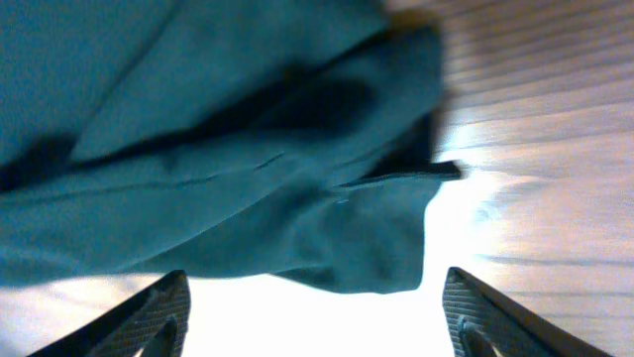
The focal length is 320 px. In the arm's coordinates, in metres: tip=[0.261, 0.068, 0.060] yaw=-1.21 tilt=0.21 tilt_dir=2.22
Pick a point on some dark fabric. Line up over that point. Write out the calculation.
Dark fabric: at (216, 149)
Going straight down, the gripper lands at: (341, 189)
Error right in the image ≈ -0.061 m
Error up in the image ≈ 0.014 m
Image right, in the arm's axes = (cos(yaw), sin(yaw)) = (cos(-1.21), sin(-1.21)) = (0.353, -0.936)
Image up, in the arm's axes = (-sin(yaw), cos(yaw)) = (0.936, 0.353)
Move = error right * image right + error up * image up = -0.061 * (0.353, -0.936) + 0.014 * (0.936, 0.353) = (-0.008, 0.062) m
Goal = tip + move = (0.261, 0.068) + (-0.008, 0.062) = (0.253, 0.130) m
Length of the move = sqrt((-0.008)^2 + 0.062^2) = 0.063 m
Lined up already (within 0.02 m)? 0.063 >= 0.02, so no
